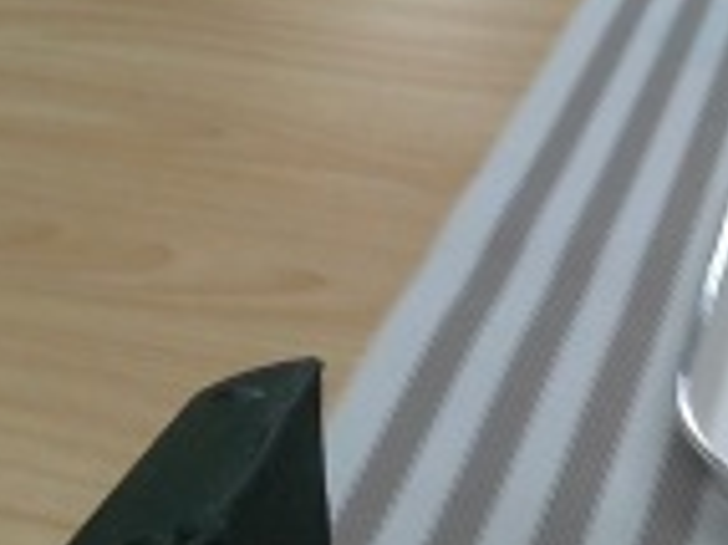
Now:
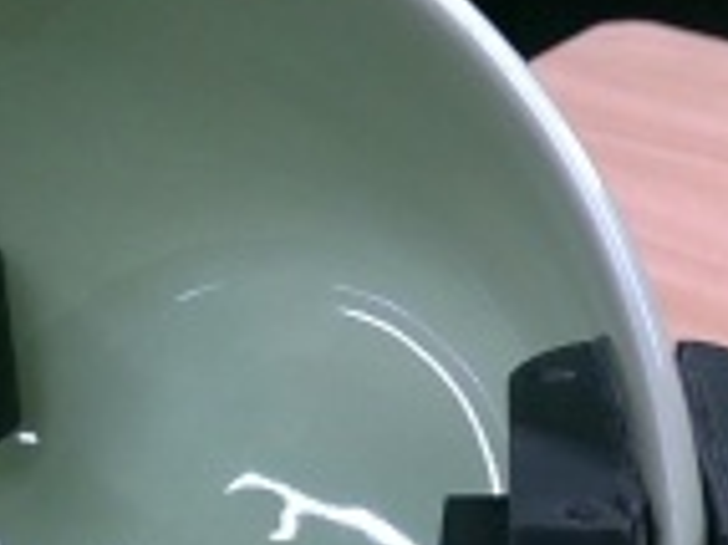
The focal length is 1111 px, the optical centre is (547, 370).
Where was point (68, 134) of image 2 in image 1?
out of view
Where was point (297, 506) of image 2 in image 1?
out of view
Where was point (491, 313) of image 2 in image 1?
out of view
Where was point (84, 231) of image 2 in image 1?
out of view
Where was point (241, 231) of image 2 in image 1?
out of view
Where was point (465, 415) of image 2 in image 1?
out of view
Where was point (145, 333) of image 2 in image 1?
out of view
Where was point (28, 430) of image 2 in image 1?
out of view
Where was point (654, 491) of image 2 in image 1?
out of view
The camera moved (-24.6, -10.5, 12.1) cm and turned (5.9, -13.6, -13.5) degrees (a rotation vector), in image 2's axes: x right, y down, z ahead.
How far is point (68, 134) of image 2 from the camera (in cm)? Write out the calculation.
Same point in image 1: out of view, so can't triangulate
Depth by eye ≈ 14.7 cm
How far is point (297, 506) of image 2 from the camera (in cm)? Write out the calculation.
Same point in image 1: out of view, so can't triangulate
Depth by eye ≈ 17.1 cm
